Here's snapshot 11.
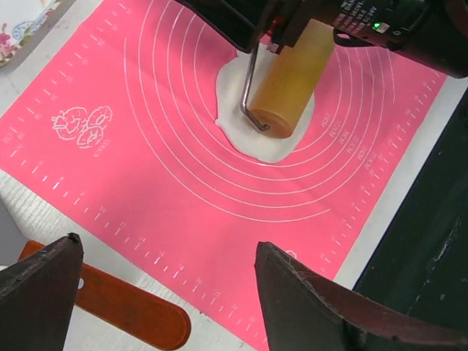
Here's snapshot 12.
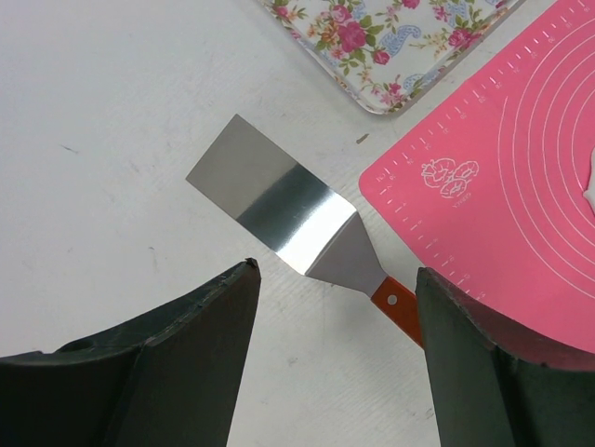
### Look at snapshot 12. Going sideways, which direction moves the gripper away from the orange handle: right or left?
left

